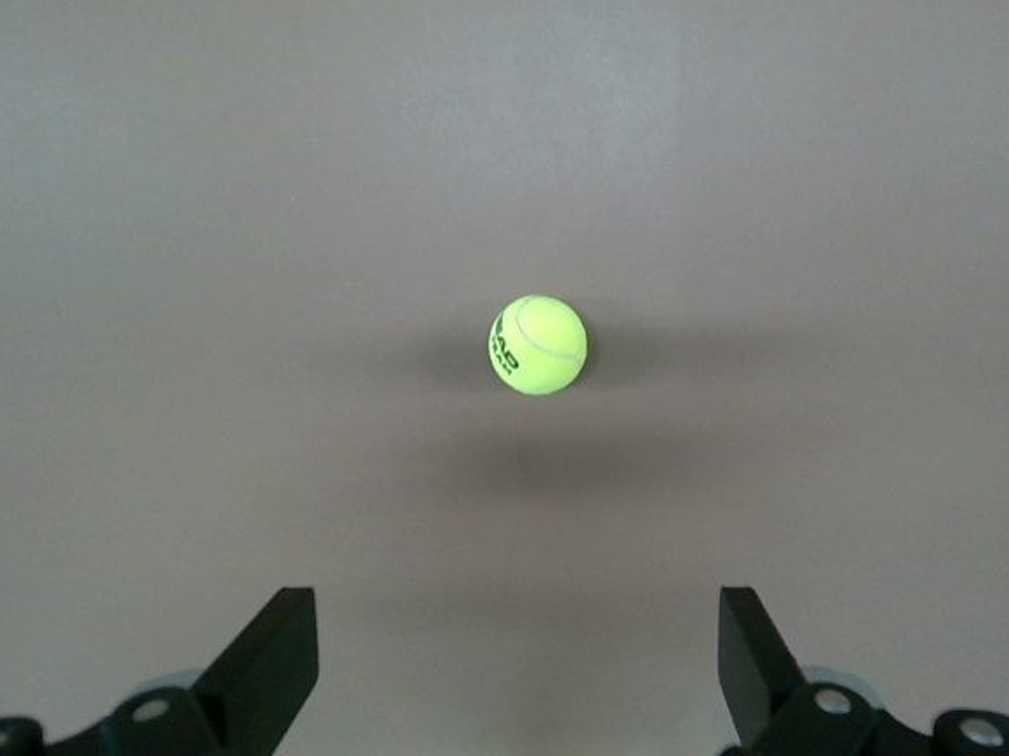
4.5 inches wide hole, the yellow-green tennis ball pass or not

yep

